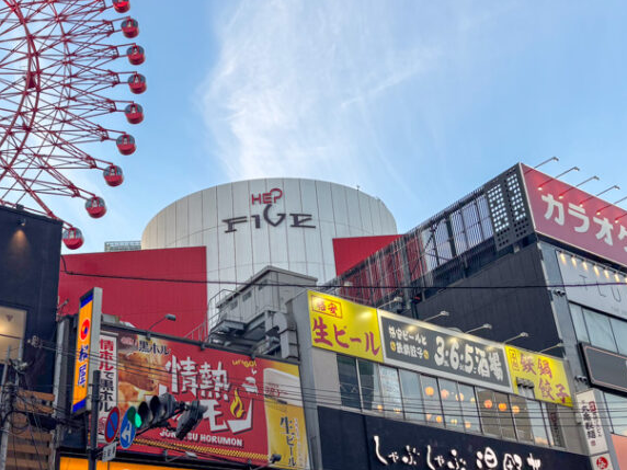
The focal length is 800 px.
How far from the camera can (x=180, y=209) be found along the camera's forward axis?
55088 millimetres

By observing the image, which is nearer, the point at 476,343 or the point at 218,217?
the point at 476,343

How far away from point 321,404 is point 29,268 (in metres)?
10.2

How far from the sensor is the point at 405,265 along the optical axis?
41.4 meters

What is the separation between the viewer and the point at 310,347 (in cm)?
2672

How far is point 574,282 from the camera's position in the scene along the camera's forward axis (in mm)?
36433

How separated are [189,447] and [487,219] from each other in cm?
2100

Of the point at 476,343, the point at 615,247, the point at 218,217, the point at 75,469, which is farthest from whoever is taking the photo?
the point at 218,217

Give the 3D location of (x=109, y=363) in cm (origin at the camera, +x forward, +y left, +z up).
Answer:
(2196, 573, -360)

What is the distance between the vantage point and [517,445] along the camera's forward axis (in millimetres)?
31078

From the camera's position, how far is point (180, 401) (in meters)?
23.3

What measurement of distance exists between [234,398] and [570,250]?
19.6m

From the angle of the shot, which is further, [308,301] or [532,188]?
[532,188]

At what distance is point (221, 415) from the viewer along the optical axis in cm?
2392

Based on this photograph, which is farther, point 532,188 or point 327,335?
point 532,188

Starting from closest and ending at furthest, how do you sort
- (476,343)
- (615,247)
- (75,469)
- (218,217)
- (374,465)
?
(75,469) < (374,465) < (476,343) < (615,247) < (218,217)

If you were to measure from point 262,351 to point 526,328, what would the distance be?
1319 cm

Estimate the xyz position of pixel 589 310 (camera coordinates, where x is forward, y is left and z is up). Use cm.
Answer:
(3665, -1209, -335)

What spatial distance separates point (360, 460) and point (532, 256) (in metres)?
14.1

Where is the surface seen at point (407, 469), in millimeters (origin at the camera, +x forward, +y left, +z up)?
(26986, -3082, -7814)

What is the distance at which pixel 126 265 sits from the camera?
1961 inches

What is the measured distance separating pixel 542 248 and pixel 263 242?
819 inches

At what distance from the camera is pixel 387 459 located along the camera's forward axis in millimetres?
26545
